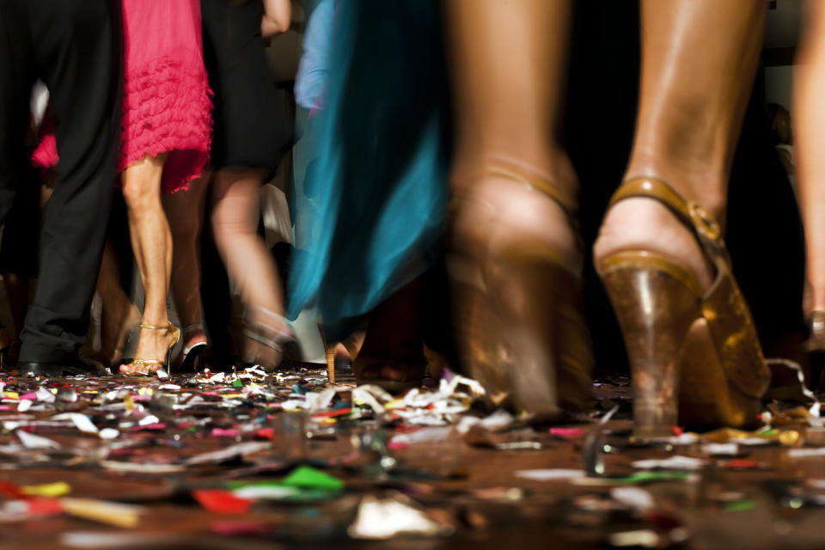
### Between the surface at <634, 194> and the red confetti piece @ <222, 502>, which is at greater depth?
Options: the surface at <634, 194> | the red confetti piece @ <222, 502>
the surface at <634, 194>

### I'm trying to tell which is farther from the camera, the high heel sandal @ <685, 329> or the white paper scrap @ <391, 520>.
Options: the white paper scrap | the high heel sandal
the high heel sandal

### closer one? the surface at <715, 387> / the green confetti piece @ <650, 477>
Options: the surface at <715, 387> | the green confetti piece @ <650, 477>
the green confetti piece @ <650, 477>

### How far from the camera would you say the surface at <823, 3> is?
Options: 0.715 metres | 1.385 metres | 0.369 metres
1.385 metres

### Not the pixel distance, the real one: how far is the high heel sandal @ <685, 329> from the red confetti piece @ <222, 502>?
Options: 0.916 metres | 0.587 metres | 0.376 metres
0.376 metres

